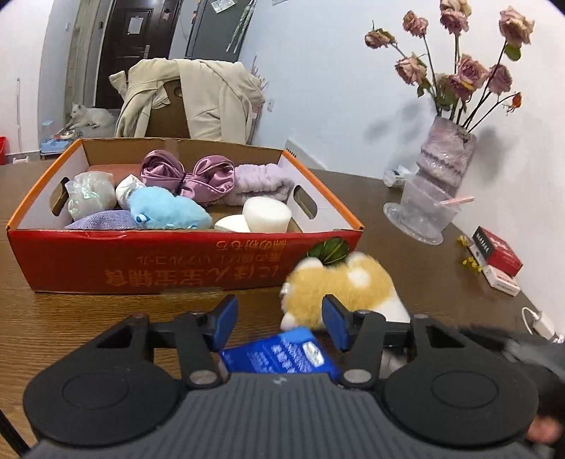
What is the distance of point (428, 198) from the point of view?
417mm

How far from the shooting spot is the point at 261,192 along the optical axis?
0.371m

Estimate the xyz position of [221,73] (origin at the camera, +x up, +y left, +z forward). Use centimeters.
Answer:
(59.8, 22.2, 82.4)

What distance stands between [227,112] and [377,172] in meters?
0.587

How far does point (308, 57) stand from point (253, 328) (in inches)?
58.47

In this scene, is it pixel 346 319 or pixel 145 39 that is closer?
pixel 346 319

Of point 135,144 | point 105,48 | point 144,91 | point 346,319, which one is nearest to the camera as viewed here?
point 346,319

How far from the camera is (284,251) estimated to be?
0.230 m

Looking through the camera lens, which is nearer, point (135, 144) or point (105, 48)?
point (135, 144)

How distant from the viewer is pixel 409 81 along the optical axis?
463mm

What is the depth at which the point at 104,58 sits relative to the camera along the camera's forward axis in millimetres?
2758

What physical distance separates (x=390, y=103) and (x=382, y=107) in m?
0.040

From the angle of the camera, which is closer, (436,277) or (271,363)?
(271,363)

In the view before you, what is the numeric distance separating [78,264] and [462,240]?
684mm

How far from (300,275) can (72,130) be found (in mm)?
3404

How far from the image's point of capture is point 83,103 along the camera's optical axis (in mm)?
2663

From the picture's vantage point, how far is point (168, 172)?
295 mm

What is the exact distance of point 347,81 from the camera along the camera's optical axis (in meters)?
0.976

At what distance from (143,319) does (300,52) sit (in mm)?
1651

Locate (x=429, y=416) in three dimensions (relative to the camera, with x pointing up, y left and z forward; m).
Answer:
(-0.039, -0.032, 0.040)

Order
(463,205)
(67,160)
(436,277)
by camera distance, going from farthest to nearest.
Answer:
(463,205), (436,277), (67,160)

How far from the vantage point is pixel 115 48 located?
2.743m

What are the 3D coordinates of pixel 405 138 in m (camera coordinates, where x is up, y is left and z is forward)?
(0.318, -0.405, 0.754)
